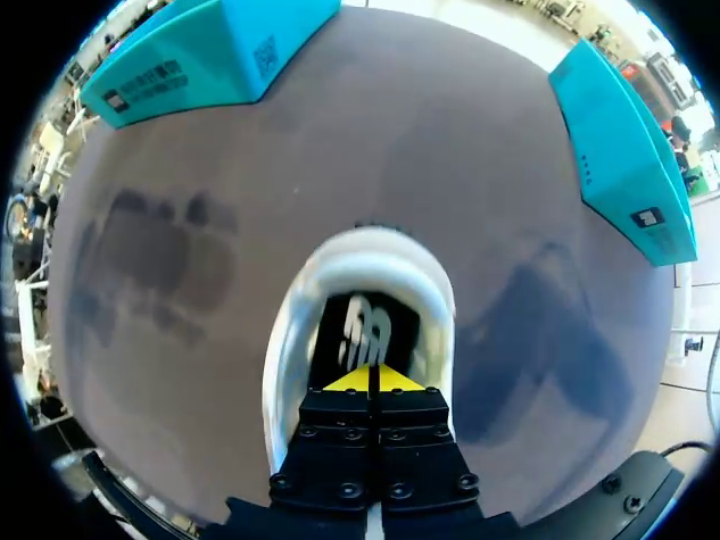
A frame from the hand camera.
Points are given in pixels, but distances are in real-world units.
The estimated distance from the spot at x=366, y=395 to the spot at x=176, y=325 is 19.7 centimeters.
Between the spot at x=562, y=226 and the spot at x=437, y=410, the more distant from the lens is the spot at x=562, y=226.
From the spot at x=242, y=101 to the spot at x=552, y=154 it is 37.5 centimeters.
